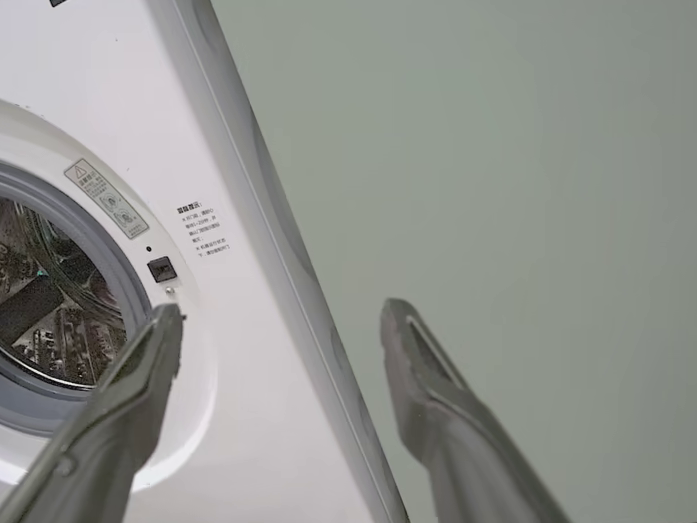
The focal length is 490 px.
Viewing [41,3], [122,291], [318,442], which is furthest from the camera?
[318,442]

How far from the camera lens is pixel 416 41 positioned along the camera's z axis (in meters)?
0.33

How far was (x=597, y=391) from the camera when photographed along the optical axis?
45.3 cm

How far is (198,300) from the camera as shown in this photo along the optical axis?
44.0 centimetres

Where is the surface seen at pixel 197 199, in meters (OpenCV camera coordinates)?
(-0.120, -0.050, 0.378)

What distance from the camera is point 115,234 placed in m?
0.42

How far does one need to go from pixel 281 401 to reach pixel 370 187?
226 millimetres

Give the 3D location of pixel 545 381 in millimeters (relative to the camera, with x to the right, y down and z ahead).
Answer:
(167, 102, 450)

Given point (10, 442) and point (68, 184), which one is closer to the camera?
point (68, 184)

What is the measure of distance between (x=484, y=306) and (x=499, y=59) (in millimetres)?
191

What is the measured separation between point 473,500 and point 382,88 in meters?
0.31

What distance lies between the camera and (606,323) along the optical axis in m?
0.42

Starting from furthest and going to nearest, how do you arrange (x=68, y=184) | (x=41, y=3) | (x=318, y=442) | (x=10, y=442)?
(x=10, y=442) → (x=318, y=442) → (x=68, y=184) → (x=41, y=3)

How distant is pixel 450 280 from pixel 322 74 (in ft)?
0.62

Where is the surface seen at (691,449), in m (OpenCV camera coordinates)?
(0.302, 0.166, 0.478)

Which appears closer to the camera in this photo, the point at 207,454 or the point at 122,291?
the point at 122,291

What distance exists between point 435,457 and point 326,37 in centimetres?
31.0

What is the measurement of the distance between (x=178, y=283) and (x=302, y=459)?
220 mm

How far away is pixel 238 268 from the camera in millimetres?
405

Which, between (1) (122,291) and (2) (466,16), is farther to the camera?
(1) (122,291)

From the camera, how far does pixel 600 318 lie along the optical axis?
0.42 meters

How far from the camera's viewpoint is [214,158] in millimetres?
364

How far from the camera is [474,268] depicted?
15.91 inches
